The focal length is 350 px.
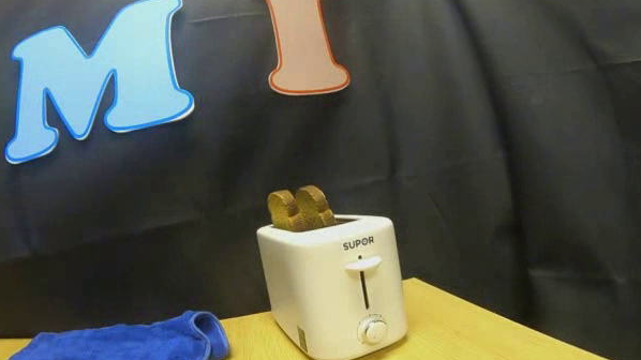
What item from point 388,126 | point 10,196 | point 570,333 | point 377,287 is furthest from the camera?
point 388,126

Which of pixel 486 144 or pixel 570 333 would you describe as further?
pixel 486 144

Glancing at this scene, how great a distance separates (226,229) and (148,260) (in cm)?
15.3

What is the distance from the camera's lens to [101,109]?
1.665 ft

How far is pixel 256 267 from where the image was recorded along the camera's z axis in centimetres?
58.2

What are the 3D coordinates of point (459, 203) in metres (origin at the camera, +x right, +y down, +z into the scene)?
(0.267, 0.043, 0.619)

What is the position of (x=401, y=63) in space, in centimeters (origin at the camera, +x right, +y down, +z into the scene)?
(18.0, -29.4, 70.5)

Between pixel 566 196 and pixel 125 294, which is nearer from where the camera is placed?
pixel 566 196

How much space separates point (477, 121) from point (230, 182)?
0.47 m

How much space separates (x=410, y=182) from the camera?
0.69 meters

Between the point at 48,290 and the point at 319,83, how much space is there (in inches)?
27.20

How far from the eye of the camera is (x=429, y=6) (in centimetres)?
64.2

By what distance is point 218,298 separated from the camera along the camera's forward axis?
1.812 feet

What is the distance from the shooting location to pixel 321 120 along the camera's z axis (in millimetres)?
656

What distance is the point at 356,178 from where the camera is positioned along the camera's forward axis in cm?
66.9

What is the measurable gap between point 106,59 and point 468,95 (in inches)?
26.69

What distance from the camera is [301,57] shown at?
657mm

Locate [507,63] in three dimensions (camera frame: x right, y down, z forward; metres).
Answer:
(0.329, -0.243, 0.507)

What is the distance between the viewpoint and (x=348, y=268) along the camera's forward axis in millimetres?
332

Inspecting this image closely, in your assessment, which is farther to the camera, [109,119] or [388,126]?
[388,126]

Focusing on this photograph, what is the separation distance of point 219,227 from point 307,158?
8.52 inches

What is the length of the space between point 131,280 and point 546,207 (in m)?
0.71

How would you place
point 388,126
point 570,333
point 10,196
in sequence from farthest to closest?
point 388,126
point 10,196
point 570,333
